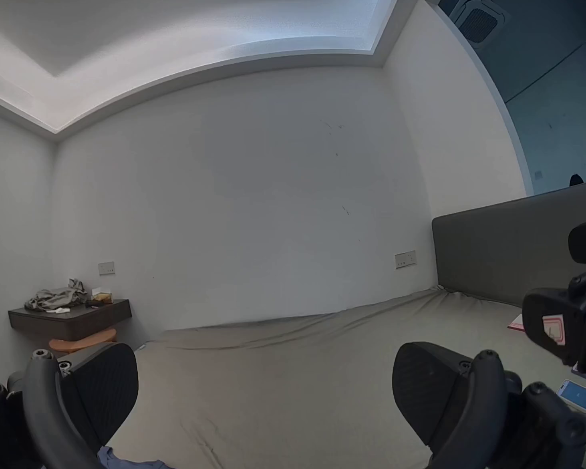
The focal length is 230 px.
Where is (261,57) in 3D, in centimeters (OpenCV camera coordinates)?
(-19.7, -133.8, 136.4)

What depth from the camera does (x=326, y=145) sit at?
1.496 m

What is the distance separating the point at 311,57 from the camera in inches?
56.10

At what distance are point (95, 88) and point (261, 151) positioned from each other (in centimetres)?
182.0

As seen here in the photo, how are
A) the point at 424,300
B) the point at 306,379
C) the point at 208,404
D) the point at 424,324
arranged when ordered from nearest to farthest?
1. the point at 208,404
2. the point at 306,379
3. the point at 424,324
4. the point at 424,300

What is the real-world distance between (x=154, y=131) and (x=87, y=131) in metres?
0.840

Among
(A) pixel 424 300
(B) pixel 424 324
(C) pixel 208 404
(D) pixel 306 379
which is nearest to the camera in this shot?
(C) pixel 208 404

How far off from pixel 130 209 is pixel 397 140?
2.067 m

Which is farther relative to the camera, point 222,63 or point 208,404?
point 222,63

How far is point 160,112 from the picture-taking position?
143.1 cm

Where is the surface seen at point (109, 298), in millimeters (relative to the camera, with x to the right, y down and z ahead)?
(-1244, 448, 1180)

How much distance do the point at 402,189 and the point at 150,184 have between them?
1822 mm

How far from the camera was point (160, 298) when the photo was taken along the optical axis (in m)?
1.356

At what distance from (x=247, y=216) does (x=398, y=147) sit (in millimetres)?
1225

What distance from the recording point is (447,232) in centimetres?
130.2

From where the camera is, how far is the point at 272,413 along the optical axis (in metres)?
0.535

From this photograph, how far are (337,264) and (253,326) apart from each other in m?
0.659

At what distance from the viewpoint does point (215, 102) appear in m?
1.465

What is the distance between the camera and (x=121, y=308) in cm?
122.9

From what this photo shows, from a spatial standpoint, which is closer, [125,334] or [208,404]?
[208,404]

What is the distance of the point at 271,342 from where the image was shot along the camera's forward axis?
3.535ft

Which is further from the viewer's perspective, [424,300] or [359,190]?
[359,190]

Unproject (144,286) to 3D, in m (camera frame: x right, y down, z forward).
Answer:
(-1.041, 0.372, 1.350)
